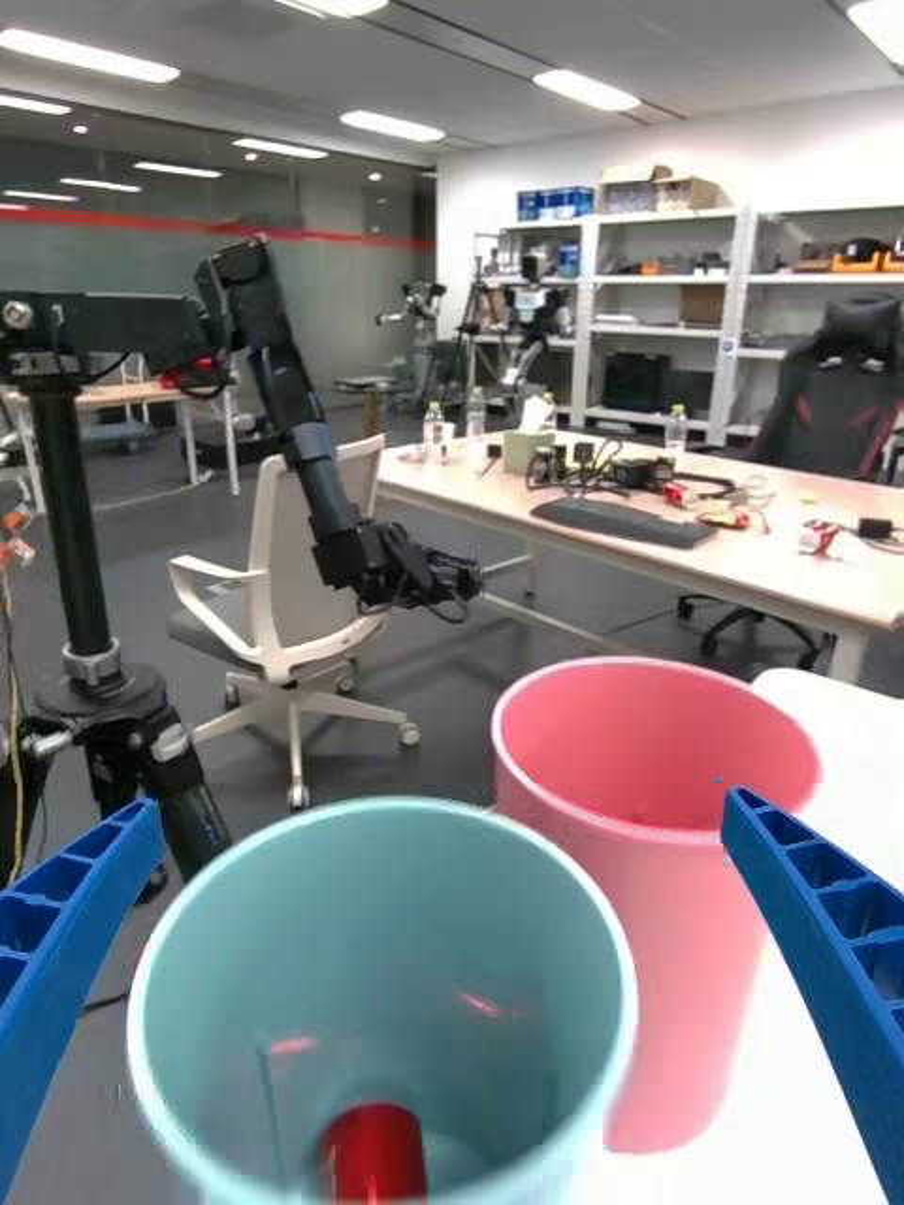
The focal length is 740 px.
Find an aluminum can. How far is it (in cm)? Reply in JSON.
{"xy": [373, 1153], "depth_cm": 31.2}
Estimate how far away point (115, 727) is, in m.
0.59
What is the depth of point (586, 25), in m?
4.66
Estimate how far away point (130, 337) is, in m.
0.50
